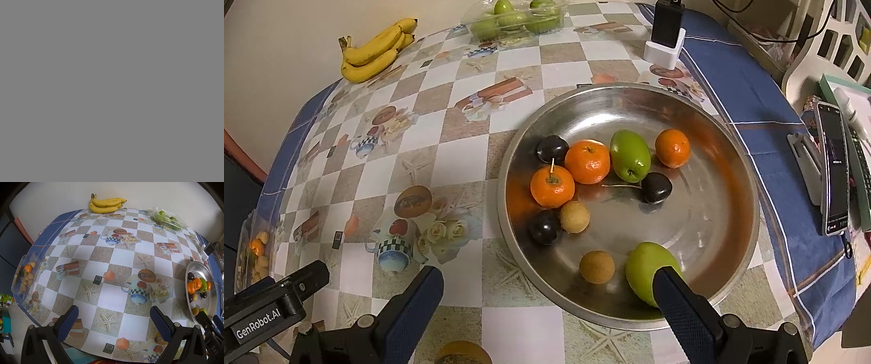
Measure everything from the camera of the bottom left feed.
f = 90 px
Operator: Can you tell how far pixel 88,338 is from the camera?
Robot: 6.7 in.
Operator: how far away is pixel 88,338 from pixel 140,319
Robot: 5.4 in.
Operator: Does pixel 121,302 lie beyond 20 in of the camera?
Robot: Nope.
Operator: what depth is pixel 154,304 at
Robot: 7.7 in.
